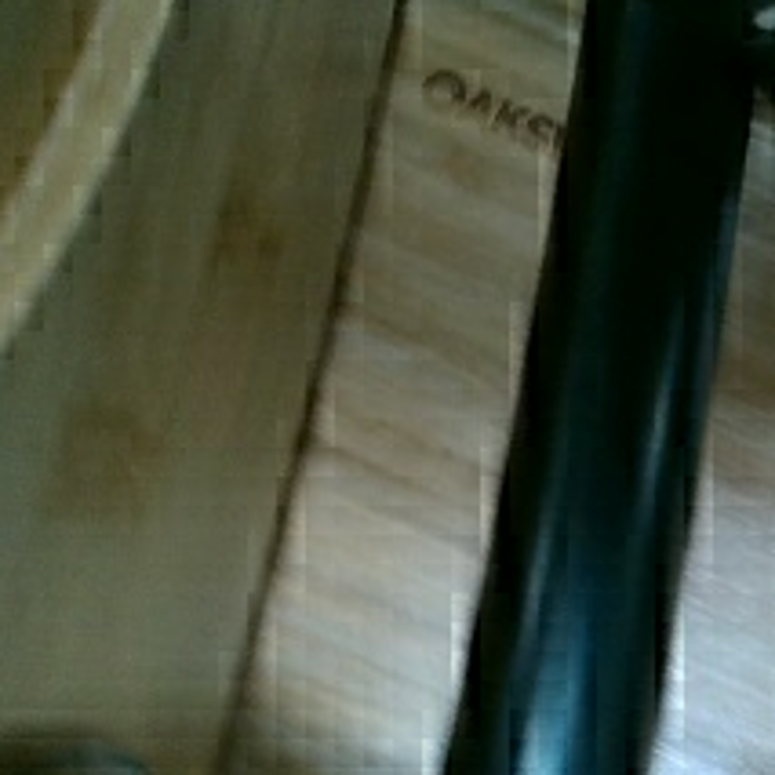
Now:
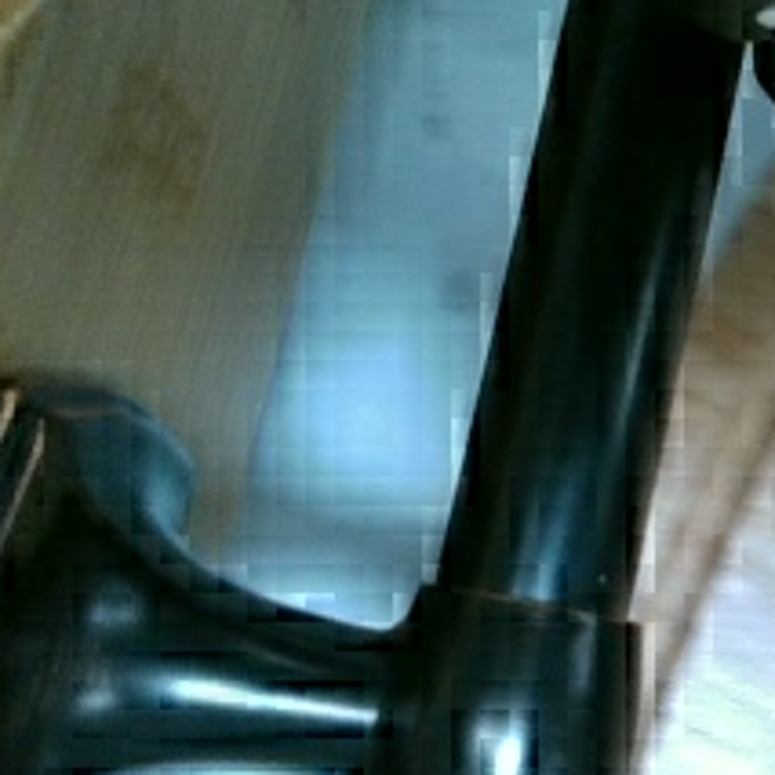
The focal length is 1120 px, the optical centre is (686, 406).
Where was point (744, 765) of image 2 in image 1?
out of view
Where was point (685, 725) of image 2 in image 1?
out of view
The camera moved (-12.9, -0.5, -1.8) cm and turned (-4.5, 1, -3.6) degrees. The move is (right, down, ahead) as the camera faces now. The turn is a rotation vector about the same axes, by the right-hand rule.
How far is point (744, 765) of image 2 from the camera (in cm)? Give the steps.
Match in image 1: out of view, so can't triangulate
Depth by eye ~ 18.6 cm
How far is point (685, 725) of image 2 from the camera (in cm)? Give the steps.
Match in image 1: out of view, so can't triangulate
Depth by eye ~ 18.7 cm
